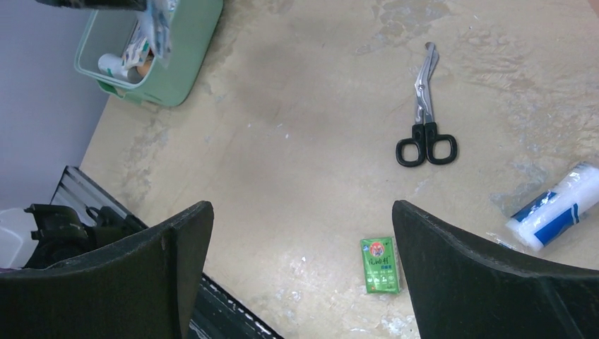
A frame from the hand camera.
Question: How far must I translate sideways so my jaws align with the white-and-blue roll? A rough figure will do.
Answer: Right by 208mm.

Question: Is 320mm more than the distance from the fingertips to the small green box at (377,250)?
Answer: Yep.

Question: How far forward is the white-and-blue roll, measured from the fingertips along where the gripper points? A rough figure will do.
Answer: 51mm.

